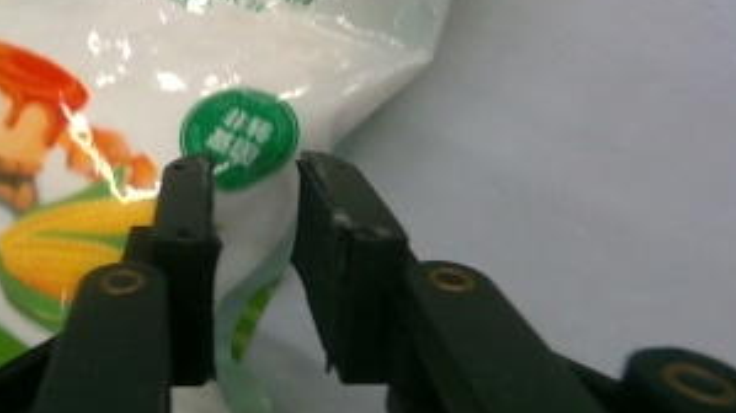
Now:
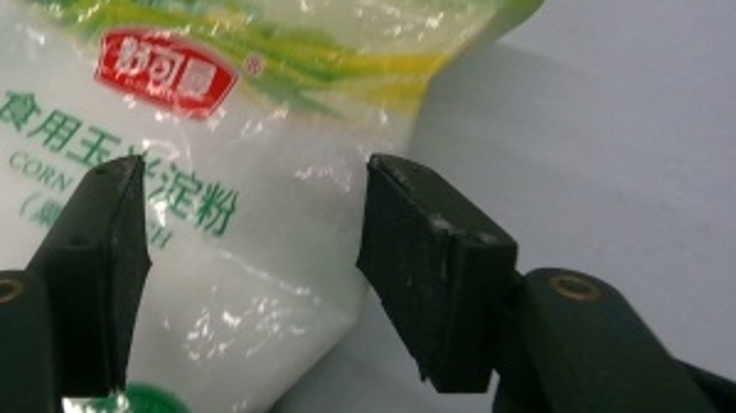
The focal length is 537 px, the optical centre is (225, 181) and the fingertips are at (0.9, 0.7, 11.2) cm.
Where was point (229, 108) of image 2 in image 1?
out of view
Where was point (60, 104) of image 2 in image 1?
out of view
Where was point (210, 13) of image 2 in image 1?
out of view
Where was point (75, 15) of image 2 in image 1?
out of view
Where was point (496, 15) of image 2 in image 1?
out of view
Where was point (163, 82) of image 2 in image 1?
out of view
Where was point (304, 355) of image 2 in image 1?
[386, 79]
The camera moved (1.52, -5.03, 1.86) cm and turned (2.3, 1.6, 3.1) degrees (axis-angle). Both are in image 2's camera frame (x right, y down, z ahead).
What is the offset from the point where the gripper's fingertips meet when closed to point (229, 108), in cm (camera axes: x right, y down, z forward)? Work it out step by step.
In image 1: out of view, so can't triangulate
Estimated depth ≈ 12.4 cm
Right of the camera = (x - centre x) × depth / focal length = (229 - 225) × 12.4 / 537 = 0.1 cm
Down from the camera = (y - centre y) × depth / focal length = (108 - 181) × 12.4 / 537 = -1.7 cm
Offset = (right, down, depth) - fingertips = (0.1, -1.7, 12.4) - (0.9, 0.7, 11.2) = (-0.8, -2.4, 1.2) cm
Between the fingers? no
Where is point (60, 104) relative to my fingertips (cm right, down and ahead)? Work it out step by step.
In image 1: out of view, so can't triangulate
Estimated depth ≈ 13.8 cm
Right of the camera = (x - centre x) × depth / focal length = (60 - 225) × 13.8 / 537 = -4.2 cm
Down from the camera = (y - centre y) × depth / focal length = (104 - 181) × 13.8 / 537 = -2.0 cm
Offset = (right, down, depth) - fingertips = (-4.2, -2.0, 13.8) - (0.9, 0.7, 11.2) = (-5.1, -2.7, 2.6) cm
Between the fingers? no
